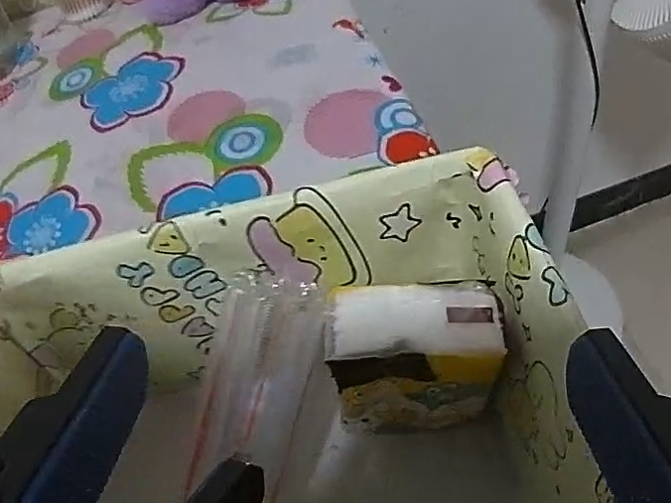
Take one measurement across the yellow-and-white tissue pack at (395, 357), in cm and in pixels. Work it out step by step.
True size ≈ 4.9 cm
Opposite edges: (325, 359), (505, 355)
Apparent size = √((505 - 325)² + (359 - 355)²) = 180 px
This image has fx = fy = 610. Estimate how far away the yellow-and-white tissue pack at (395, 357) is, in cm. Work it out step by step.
Depth = focal length · true size / apparent size = 610 · 4.9 / 180 = 16.6 cm
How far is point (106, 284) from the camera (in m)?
0.185
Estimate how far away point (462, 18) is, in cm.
76.0
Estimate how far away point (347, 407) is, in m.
0.193
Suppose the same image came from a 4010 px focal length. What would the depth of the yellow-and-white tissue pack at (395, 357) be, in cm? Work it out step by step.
Depth = focal length · true size / apparent size = 4010 · 4.9 / 180 = 109.2 cm
